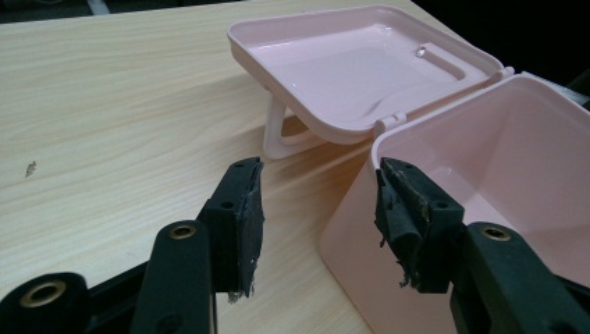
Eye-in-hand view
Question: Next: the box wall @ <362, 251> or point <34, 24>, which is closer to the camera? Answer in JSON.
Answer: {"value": "box wall @ <362, 251>"}

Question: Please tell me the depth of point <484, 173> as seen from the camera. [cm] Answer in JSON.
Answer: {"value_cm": 32.0}

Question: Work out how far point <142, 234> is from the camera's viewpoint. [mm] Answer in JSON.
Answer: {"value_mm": 236}

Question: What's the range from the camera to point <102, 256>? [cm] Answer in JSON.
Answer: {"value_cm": 22.0}

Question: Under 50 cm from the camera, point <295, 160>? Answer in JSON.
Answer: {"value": true}

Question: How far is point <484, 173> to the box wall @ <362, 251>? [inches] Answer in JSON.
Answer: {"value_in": 8.0}

